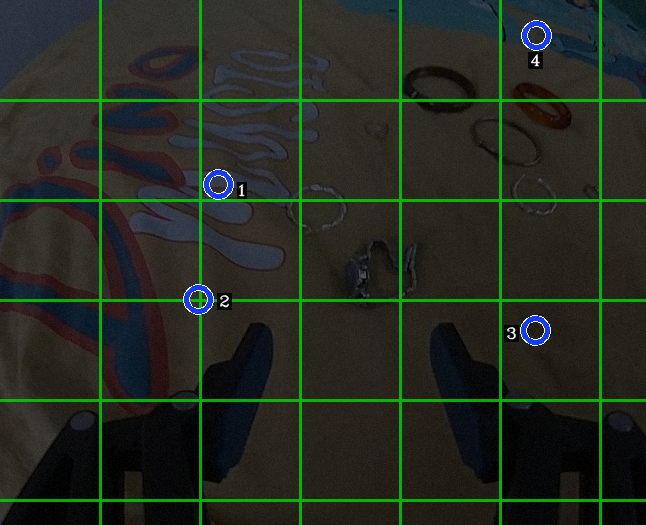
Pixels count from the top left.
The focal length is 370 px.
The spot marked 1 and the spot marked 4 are 54.1 centimetres apart.
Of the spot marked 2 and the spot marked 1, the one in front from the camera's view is the spot marked 2.
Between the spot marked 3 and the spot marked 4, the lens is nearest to the spot marked 3.
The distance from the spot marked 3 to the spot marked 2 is 19.7 centimetres.
